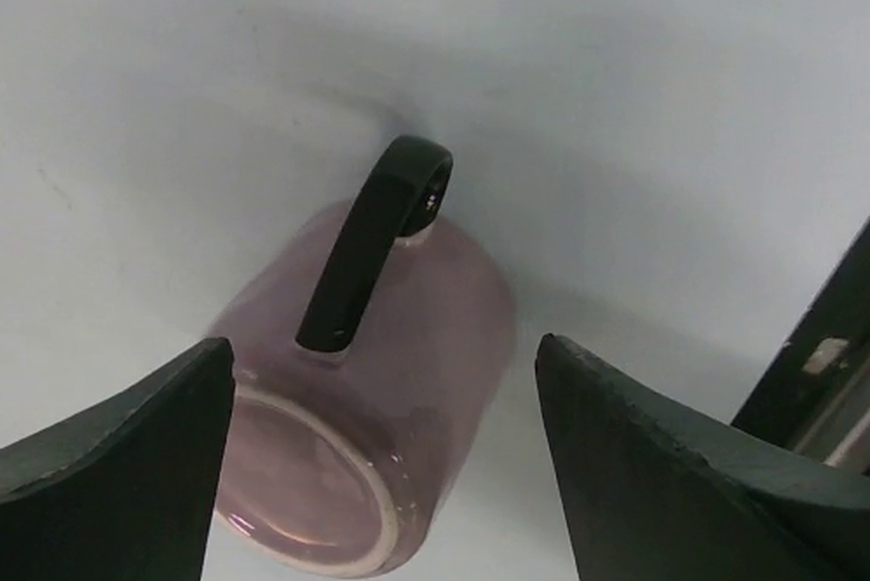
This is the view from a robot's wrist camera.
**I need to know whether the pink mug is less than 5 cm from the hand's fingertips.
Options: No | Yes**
Yes

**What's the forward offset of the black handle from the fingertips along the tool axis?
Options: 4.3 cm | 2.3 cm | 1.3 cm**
4.3 cm

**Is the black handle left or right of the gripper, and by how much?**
right 0.4 cm

